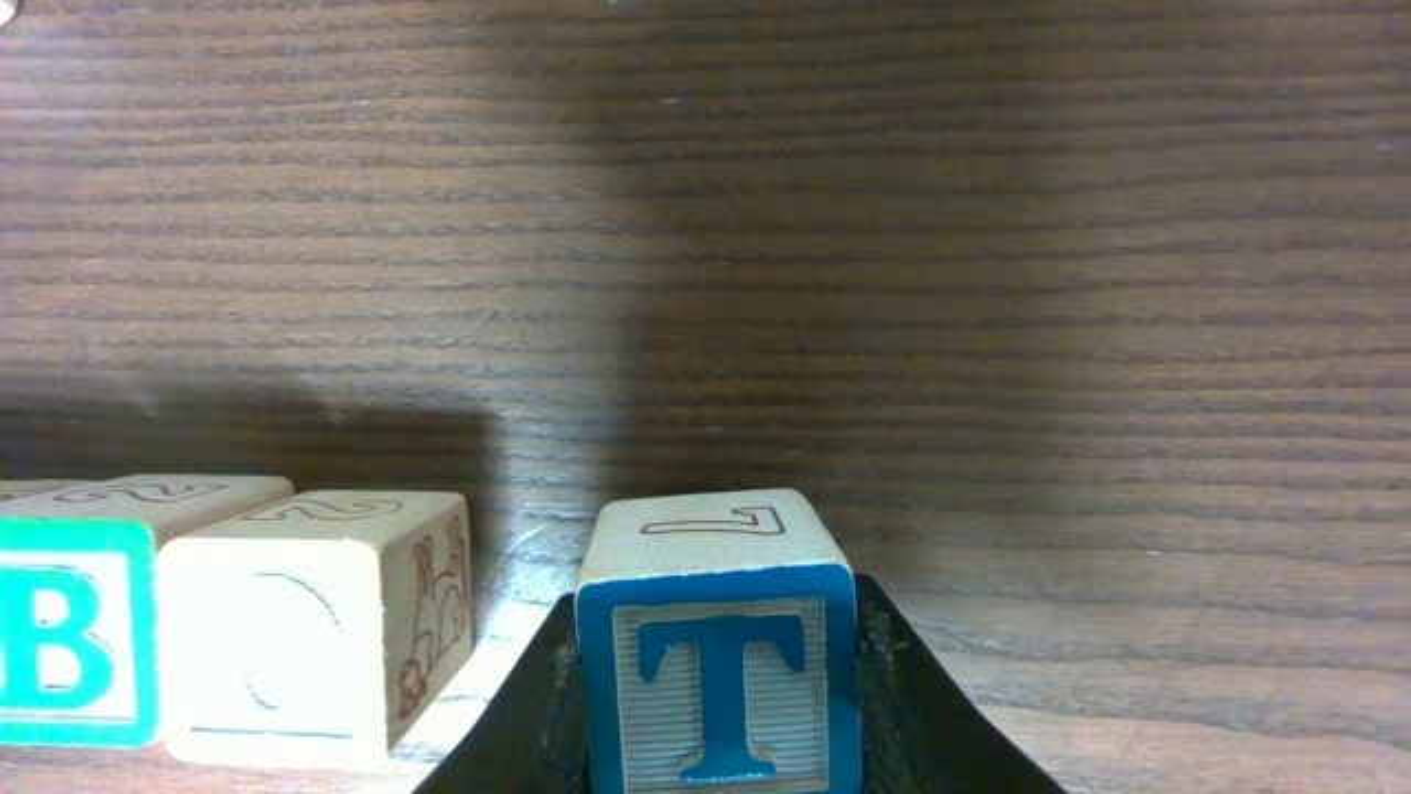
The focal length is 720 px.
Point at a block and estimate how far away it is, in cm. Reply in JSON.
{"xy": [717, 598], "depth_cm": 7.8}
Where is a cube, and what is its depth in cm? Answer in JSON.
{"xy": [84, 532], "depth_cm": 9.1}
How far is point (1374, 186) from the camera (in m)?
0.108
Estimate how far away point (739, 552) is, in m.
0.083
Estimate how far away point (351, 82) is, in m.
0.115
